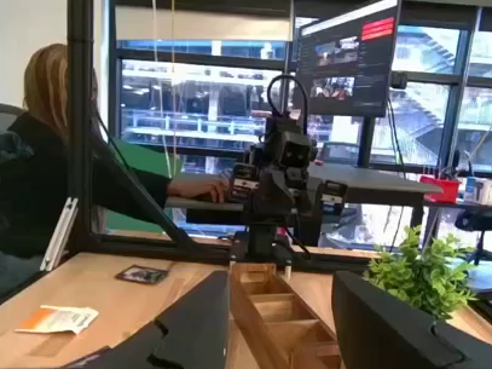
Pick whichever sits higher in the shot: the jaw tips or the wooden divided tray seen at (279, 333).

the jaw tips

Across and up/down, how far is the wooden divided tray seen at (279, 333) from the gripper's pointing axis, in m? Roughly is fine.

0.02 right and 0.23 down

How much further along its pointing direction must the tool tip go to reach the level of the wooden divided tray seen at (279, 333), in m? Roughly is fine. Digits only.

0.28

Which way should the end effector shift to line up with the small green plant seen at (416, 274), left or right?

right

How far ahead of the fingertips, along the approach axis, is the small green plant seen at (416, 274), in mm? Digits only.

294

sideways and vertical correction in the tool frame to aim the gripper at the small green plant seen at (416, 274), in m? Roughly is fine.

0.17 right and 0.16 down

